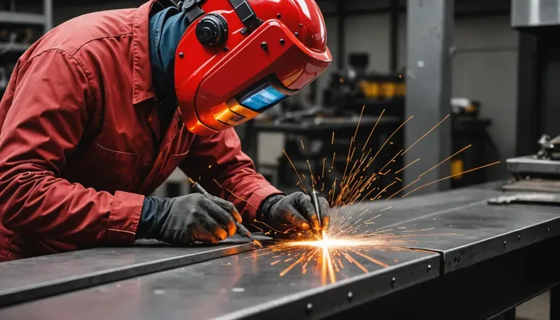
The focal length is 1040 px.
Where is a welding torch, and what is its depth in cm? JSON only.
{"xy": [238, 225], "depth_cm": 207.0}
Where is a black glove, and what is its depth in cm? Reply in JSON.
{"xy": [187, 220], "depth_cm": 198.4}
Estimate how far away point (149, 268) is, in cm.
184.4
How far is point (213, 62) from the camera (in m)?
2.01
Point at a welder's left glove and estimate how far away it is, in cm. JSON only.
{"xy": [294, 212], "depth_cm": 215.4}
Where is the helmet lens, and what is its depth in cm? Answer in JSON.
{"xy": [262, 98], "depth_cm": 204.9}
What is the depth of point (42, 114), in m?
1.92
